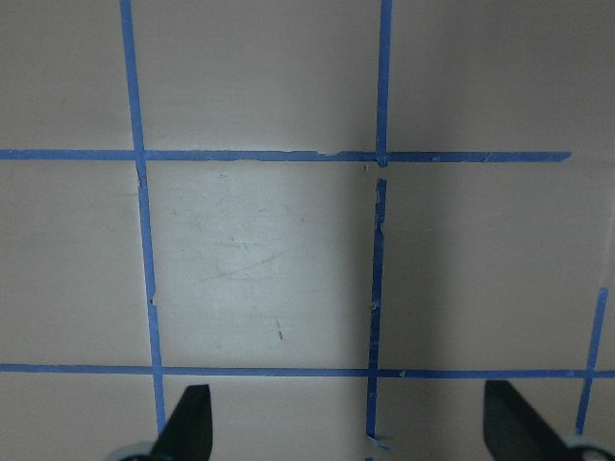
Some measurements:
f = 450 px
### Say the depth of the spot at pixel column 229, row 139. In cm, please.
43.9

### In terms of distance to the camera, which is greater: the spot at pixel column 151, row 120 or the spot at pixel column 215, row 387?
spot at pixel column 215, row 387

### What depth does the camera see the spot at pixel column 236, row 424 at in cm?
51.8

### Is the spot at pixel column 72, row 353 out past 20 cm from the camera?
yes

